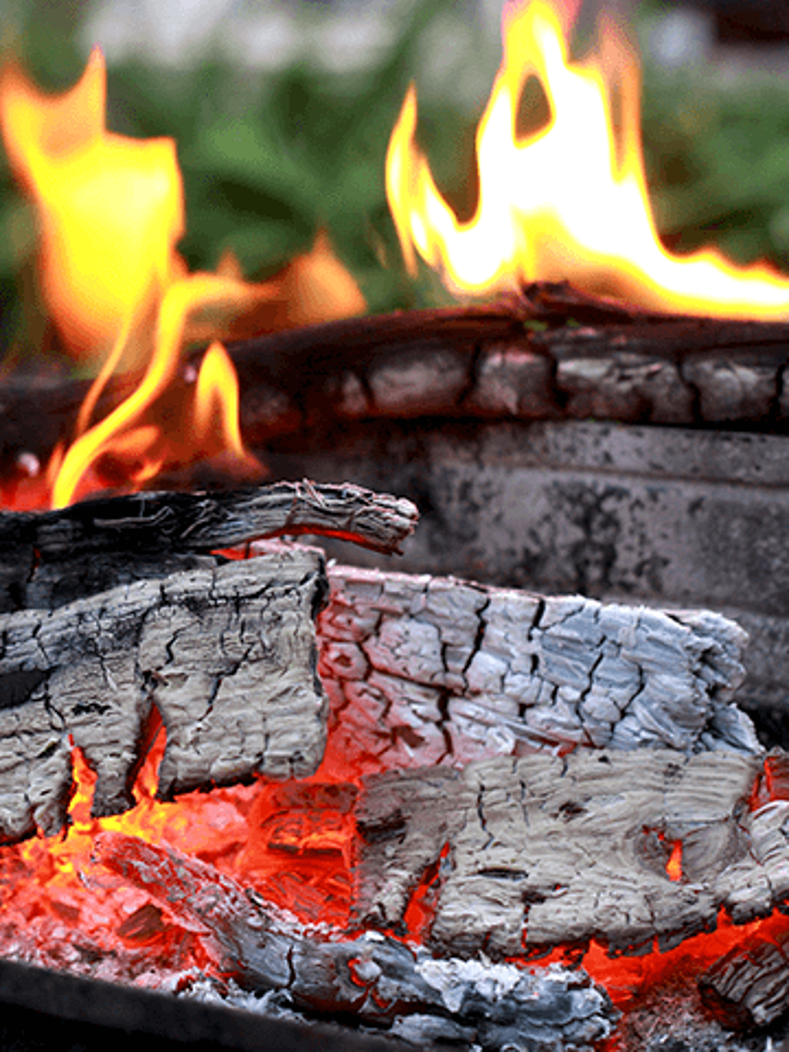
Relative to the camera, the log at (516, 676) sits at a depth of 56.6 centimeters.
